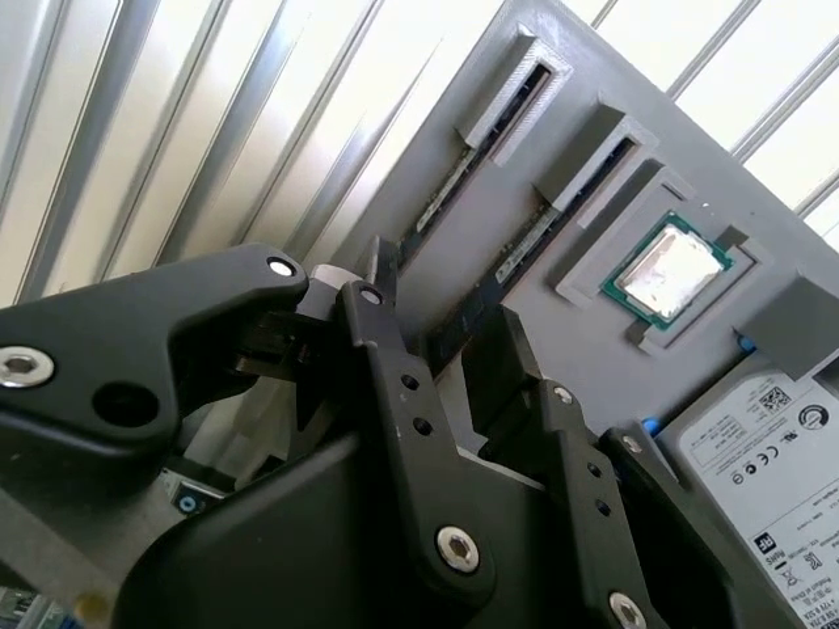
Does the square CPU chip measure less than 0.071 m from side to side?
yes
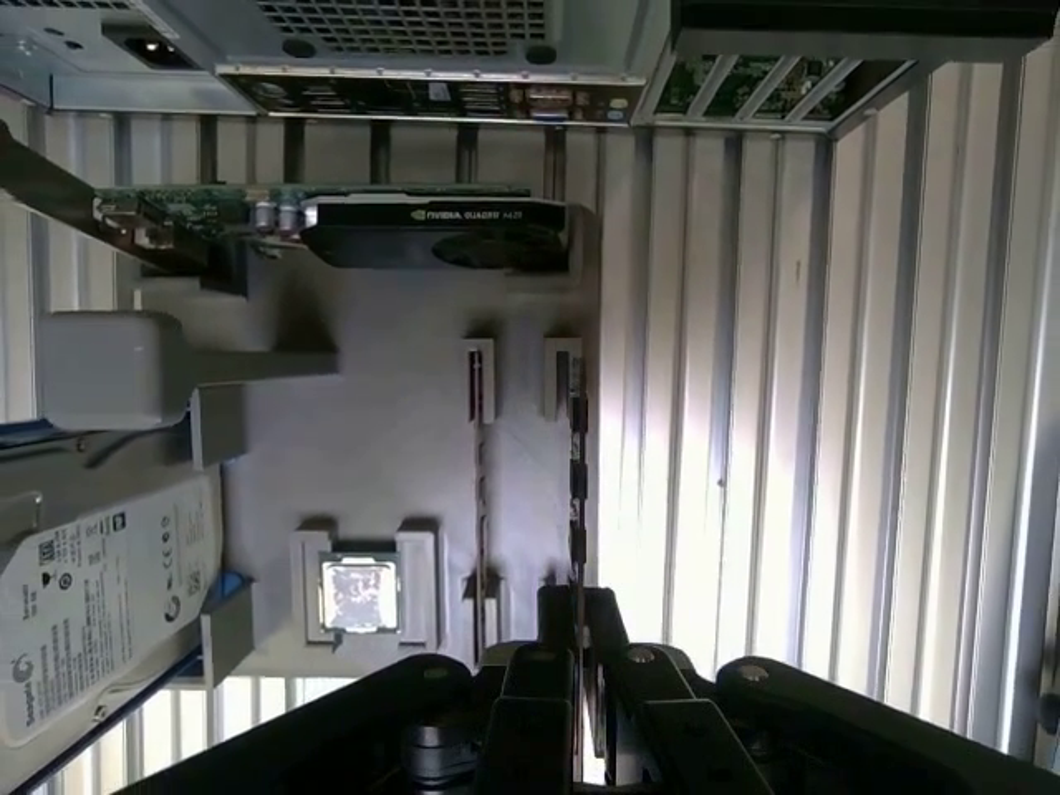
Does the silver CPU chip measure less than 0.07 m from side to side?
yes
